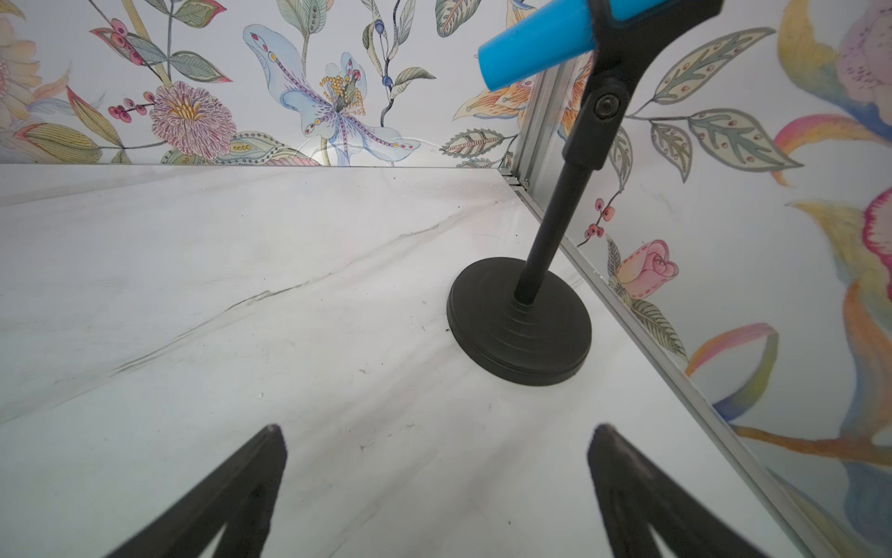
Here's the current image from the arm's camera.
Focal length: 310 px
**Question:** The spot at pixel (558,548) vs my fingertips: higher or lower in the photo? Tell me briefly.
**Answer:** The spot at pixel (558,548) is lower in the photo.

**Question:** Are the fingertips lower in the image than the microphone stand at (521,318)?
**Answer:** Yes.

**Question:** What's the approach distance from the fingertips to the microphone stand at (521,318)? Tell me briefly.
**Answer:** About 134 millimetres.

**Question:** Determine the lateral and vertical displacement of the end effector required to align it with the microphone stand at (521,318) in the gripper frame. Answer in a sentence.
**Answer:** You'd move 64 millimetres right and 50 millimetres down.

